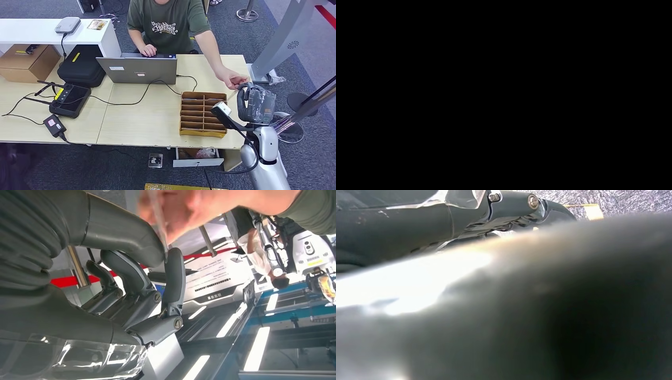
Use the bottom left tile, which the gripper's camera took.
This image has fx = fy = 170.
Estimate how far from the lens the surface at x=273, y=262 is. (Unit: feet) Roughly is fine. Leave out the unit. 5
